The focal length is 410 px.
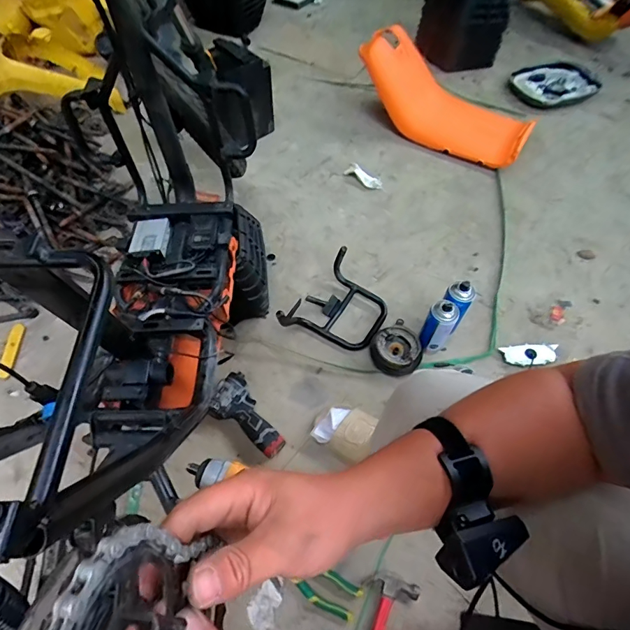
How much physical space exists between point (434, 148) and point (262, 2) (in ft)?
2.912

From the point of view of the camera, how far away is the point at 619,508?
1.230 feet

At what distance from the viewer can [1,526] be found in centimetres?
26.7

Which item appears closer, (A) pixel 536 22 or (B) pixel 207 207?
(B) pixel 207 207

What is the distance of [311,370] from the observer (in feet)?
3.271

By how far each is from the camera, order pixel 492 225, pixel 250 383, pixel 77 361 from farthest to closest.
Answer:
pixel 492 225, pixel 250 383, pixel 77 361

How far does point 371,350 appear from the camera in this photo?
1.002 metres

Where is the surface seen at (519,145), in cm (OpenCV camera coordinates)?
(64.0, -52.9, 129.4)

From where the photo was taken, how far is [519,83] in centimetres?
127.5

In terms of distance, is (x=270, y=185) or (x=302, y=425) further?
(x=270, y=185)

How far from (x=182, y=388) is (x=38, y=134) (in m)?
0.921

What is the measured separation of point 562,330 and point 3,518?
1153mm

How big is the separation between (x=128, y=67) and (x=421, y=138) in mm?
861

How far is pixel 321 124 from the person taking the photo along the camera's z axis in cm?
135.8

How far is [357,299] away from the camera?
1.103 m

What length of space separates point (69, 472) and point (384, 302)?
0.806 meters

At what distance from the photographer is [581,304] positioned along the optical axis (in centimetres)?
109.6

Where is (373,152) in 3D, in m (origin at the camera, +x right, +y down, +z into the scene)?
(0.177, -0.492, 1.255)

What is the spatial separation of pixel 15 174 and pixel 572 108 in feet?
5.499

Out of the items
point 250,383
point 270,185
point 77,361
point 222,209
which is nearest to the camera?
point 77,361

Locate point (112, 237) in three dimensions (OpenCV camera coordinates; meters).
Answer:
(-0.569, -0.219, 1.165)

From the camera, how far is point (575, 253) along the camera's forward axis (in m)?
1.171

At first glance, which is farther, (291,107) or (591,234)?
(291,107)
